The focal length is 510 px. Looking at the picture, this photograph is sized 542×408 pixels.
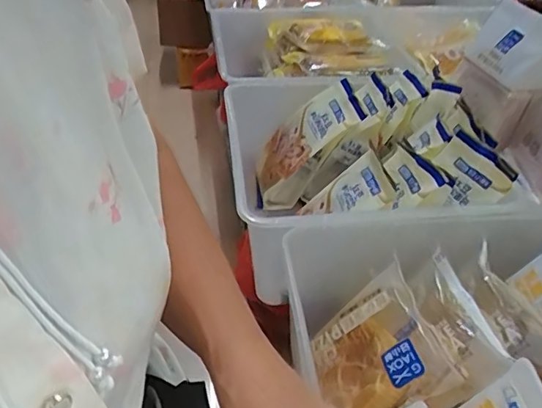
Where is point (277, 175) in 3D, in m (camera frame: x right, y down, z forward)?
(0.008, -0.038, 0.694)

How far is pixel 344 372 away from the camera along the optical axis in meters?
0.472

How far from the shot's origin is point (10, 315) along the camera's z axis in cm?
20.0

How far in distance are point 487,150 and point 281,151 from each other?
276 millimetres

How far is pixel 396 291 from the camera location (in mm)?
471

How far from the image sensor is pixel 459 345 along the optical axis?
427 mm

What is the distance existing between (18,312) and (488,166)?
462mm

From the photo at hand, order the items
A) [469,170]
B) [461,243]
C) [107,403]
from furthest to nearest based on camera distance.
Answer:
[469,170] > [461,243] > [107,403]

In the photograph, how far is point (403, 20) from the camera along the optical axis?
106.0 cm

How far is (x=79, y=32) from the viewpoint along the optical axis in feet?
0.821

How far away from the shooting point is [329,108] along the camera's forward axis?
676 mm

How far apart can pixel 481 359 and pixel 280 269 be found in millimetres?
231

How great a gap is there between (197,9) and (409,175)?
213.2cm

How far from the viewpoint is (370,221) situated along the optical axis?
0.525 metres

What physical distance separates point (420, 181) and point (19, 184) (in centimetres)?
41.4

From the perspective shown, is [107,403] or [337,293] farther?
[337,293]

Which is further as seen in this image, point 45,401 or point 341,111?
point 341,111

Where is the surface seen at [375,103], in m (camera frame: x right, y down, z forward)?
(0.136, -0.131, 0.664)

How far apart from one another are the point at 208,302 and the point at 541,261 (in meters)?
0.335

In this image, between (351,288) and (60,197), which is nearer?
(60,197)

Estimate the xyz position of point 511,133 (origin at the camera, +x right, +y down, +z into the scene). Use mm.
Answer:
(306, -89, 647)

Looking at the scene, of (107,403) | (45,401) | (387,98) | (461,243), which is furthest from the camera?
(387,98)

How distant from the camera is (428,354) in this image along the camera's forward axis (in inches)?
17.37
